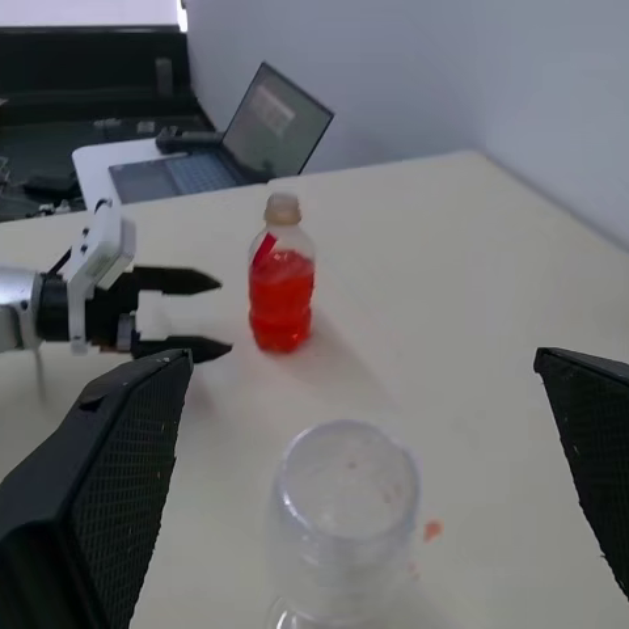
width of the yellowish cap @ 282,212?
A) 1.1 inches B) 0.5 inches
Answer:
A
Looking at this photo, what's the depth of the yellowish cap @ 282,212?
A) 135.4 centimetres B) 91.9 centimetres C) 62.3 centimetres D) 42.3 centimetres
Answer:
D
